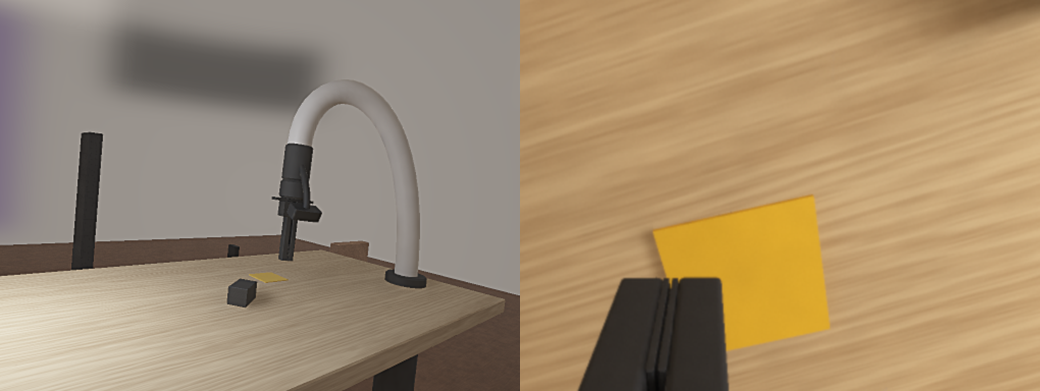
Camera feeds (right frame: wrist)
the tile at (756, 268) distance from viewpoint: 151mm
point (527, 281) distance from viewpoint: 136mm
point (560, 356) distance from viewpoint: 148mm
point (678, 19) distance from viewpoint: 123mm
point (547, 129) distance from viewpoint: 123mm
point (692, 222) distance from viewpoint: 141mm
